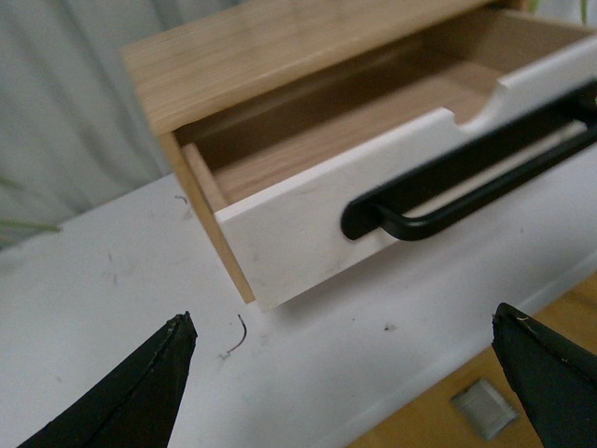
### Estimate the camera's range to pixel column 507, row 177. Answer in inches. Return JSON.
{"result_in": 7.9}

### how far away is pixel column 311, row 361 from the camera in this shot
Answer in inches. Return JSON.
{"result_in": 12.8}

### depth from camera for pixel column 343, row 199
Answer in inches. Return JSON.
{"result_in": 7.8}

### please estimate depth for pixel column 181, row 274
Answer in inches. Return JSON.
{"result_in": 17.2}

